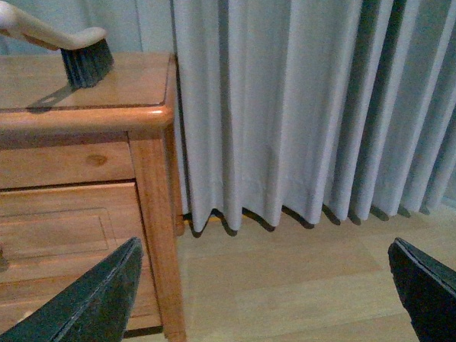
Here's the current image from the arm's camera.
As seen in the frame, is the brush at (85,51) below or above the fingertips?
above

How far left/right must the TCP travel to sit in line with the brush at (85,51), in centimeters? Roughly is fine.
left: 23

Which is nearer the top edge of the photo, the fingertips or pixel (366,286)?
the fingertips

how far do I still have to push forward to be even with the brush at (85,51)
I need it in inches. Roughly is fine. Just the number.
15

